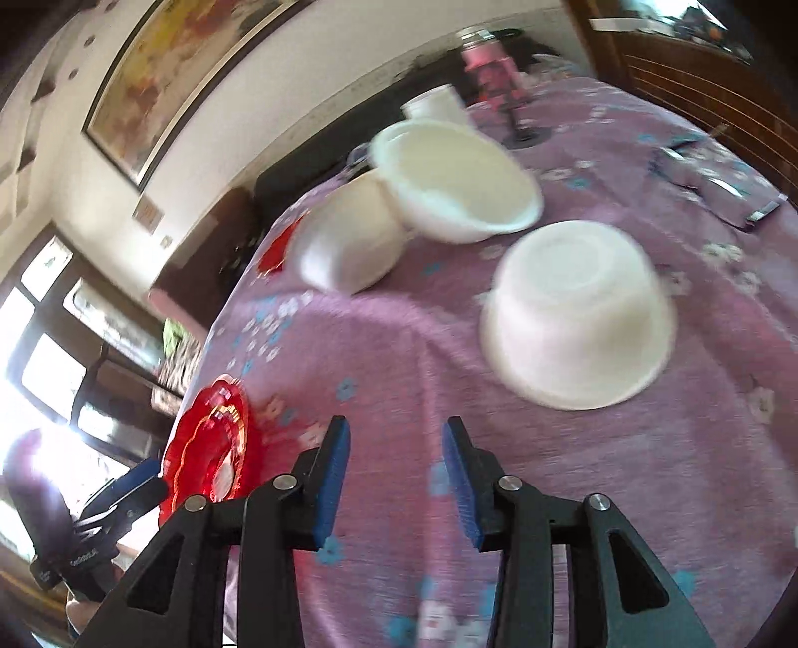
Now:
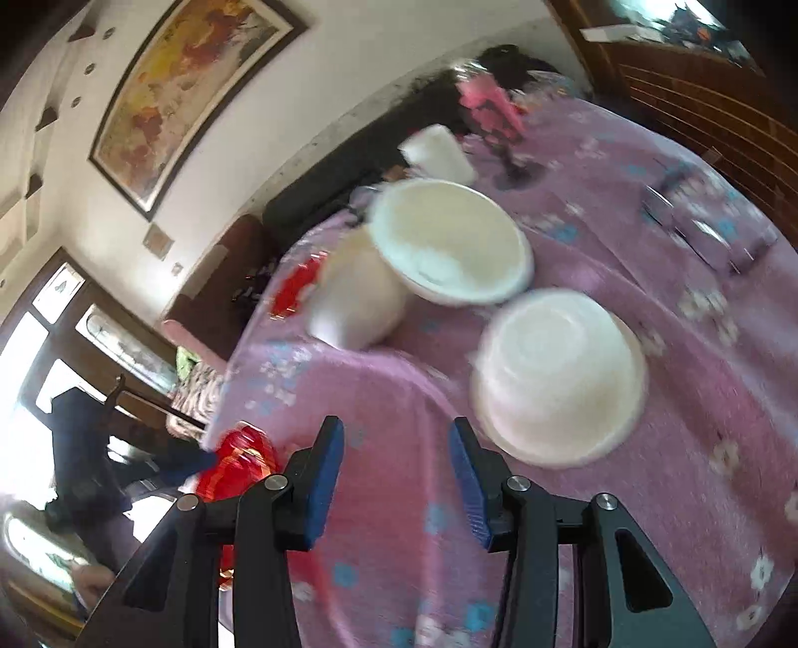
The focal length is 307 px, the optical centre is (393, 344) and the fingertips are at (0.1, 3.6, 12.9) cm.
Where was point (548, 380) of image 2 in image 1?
[569, 314]
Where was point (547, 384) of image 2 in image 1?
[568, 319]
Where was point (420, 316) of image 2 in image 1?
[420, 260]
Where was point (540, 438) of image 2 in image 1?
[562, 378]
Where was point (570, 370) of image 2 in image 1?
[593, 304]
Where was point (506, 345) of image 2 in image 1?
[521, 276]
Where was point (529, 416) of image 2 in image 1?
[549, 355]
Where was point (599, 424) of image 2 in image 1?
[627, 362]
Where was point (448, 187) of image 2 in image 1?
[454, 130]
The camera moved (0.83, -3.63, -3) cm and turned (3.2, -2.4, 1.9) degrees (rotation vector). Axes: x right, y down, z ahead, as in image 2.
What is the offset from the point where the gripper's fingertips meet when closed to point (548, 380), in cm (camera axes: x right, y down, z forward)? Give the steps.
Same point in image 1: (569, 314)
Lens distortion: too large to triangulate
Estimated depth ≈ 15.7 cm
Right of the camera ≈ 8.8 cm
Down from the camera ≈ 2.0 cm
From the fingertips = (right, down, depth) - fingertips = (8.8, 2.0, 15.7) - (0.1, 3.6, 12.9) = (8.7, -1.6, 2.8) cm
Between the fingers? no
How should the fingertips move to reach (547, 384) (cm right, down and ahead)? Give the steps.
Same point in image 1: (568, 319)
Lens distortion: too large to triangulate
Estimated depth ≈ 15.6 cm
Right of the camera ≈ 8.7 cm
Down from the camera ≈ 2.3 cm
From the fingertips = (right, down, depth) - fingertips = (8.7, 2.3, 15.6) - (0.1, 3.6, 12.9) = (8.6, -1.3, 2.7) cm
Between the fingers? no
